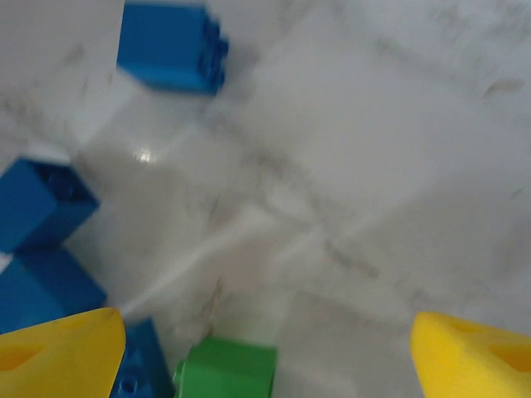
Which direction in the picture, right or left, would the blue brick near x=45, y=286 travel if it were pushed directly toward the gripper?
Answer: right
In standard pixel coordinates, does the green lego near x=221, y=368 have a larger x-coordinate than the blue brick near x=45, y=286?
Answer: yes
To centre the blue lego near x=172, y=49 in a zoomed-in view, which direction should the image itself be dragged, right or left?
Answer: right
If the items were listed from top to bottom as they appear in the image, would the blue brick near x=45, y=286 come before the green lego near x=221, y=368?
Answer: yes
